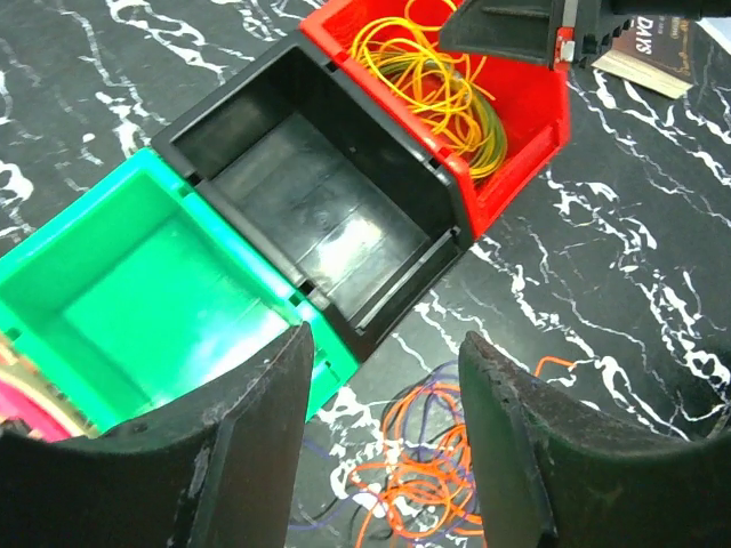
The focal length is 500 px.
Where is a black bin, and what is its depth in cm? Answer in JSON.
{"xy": [296, 154], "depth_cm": 37.4}
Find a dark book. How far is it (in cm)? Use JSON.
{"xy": [649, 56], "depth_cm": 43.3}
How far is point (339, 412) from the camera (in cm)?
34.7
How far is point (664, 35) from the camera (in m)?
0.448
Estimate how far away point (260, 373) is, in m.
0.103
